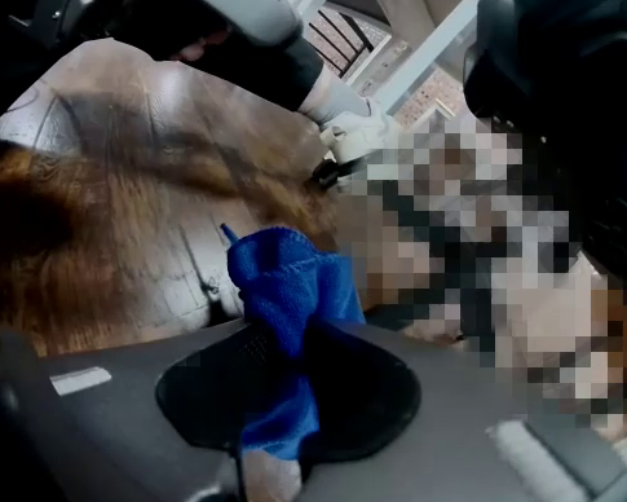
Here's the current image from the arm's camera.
Measured from the camera, the spot at pixel column 185, row 321 is six inches away.
From the spot at pixel column 397, row 97 to the spot at pixel column 230, row 330 it is twenty-one inches.
From the spot at pixel column 179, row 136 to the spot at pixel column 310, row 96 it is eight inches.
The range from the camera to the spot at pixel column 310, row 96 is eight inches.
